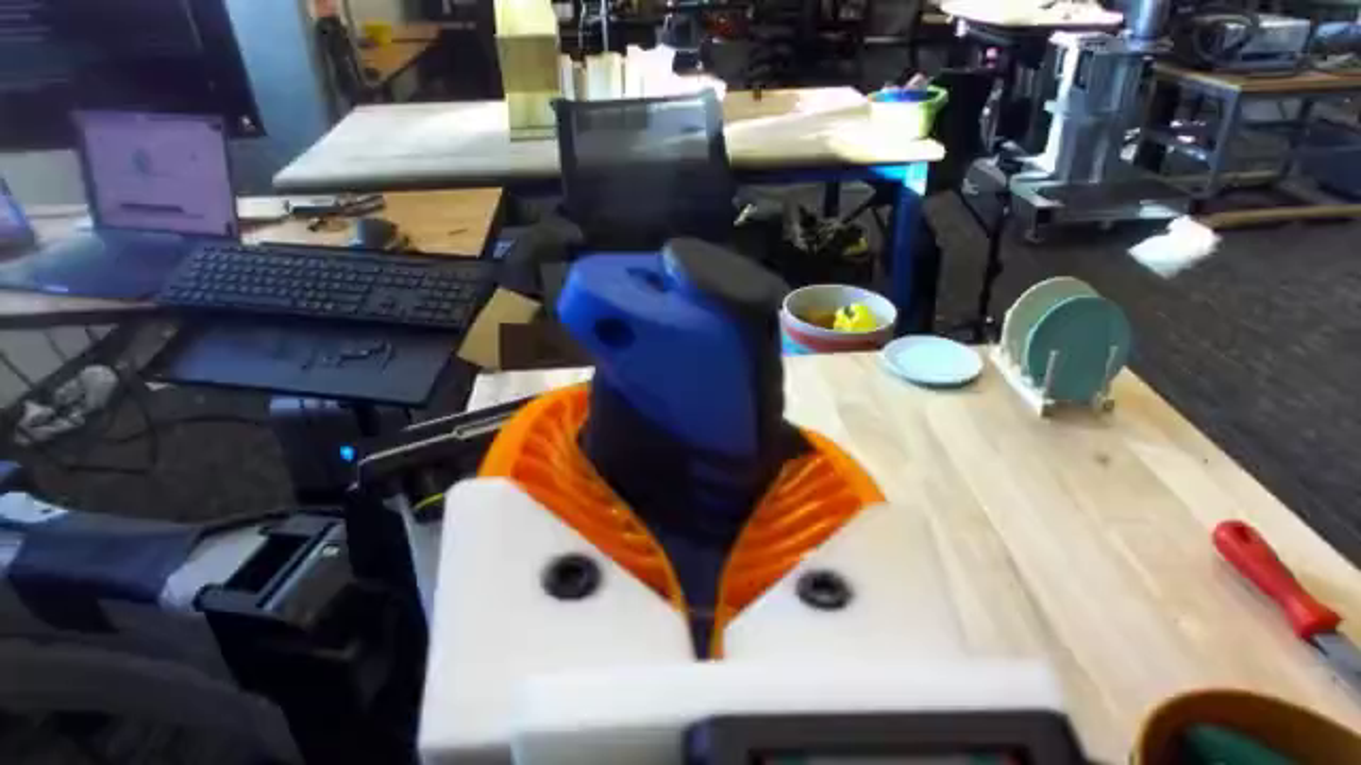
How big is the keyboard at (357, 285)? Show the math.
Actual size ≈ 44.5 cm
Edges: (175, 271), (487, 296)
Size in the image = √((487 − 175)² + (296 − 271)²) = 313 px
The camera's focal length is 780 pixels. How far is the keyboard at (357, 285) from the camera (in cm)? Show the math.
Distance from the camera = focal length × actual size ÷ size in the image = 780 × 44.5 ÷ 313 = 110.9 cm
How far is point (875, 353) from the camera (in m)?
0.96
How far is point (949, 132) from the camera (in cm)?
305.2
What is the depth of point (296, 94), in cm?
295.0
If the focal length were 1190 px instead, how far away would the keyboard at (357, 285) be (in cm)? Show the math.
Distance from the camera = focal length × actual size ÷ size in the image = 1190 × 44.5 ÷ 313 = 169.2 cm
